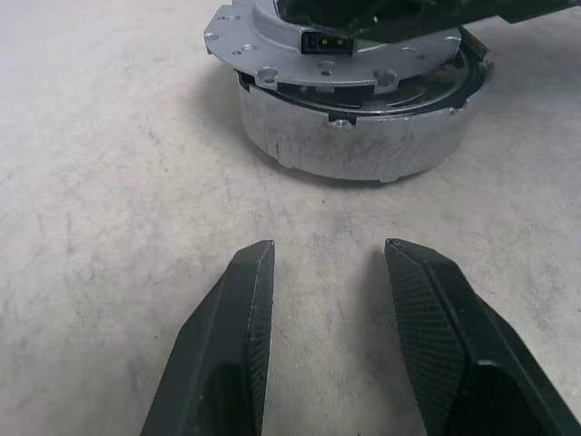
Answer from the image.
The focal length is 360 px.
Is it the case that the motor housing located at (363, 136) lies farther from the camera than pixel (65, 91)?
no
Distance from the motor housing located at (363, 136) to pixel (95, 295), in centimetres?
around 8.4cm
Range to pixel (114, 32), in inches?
around 7.6in
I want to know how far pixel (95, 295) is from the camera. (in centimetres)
around 9.6cm
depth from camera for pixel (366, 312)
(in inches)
around 3.6in
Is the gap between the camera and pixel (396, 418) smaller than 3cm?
no
